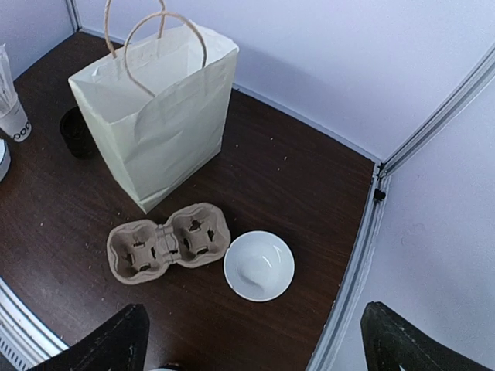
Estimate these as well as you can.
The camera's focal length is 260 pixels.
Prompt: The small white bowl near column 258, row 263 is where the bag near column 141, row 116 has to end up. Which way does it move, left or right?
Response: Right.

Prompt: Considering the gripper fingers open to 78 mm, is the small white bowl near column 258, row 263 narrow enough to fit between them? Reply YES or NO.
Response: NO.

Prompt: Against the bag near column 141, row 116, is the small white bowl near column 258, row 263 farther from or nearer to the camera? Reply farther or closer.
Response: Farther.

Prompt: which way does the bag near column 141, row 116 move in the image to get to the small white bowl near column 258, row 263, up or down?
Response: Down.

